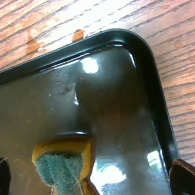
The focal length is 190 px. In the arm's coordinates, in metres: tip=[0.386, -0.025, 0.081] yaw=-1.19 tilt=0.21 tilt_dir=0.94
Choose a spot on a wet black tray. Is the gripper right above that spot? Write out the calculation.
Wet black tray: pixel (138, 51)
Going straight down, the gripper lands at: (100, 112)
Error right in the image ~ 0.030 m
Error up in the image ~ 0.055 m
Image right, in the arm's axes = (cos(yaw), sin(yaw)) = (cos(-1.19), sin(-1.19)) = (0.372, -0.928)
Image up, in the arm's axes = (-sin(yaw), cos(yaw)) = (0.928, 0.372)
Move = error right * image right + error up * image up = 0.030 * (0.372, -0.928) + 0.055 * (0.928, 0.372) = (0.062, -0.007) m
Target = tip + move = (0.386, -0.025) + (0.062, -0.007) = (0.448, -0.032) m
Distance to move = sqrt(0.062**2 + (-0.007)**2) = 0.062 m
Lined up (within 0.02 m)? 0.062 >= 0.02, so no
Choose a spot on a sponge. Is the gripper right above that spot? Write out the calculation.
Sponge: pixel (64, 160)
Going straight down, the gripper lands at: (100, 112)
Error right in the image ~ -0.026 m
Error up in the image ~ -0.033 m
Image right, in the arm's axes = (cos(yaw), sin(yaw)) = (cos(-1.19), sin(-1.19)) = (0.372, -0.928)
Image up, in the arm's axes = (-sin(yaw), cos(yaw)) = (0.928, 0.372)
Move = error right * image right + error up * image up = -0.026 * (0.372, -0.928) + (-0.033) * (0.928, 0.372) = (-0.040, 0.012) m
Target = tip + move = (0.386, -0.025) + (-0.040, 0.012) = (0.346, -0.013) m
Distance to move = sqrt((-0.040)**2 + 0.012**2) = 0.042 m
Lined up (within 0.02 m)? 0.042 >= 0.02, so no
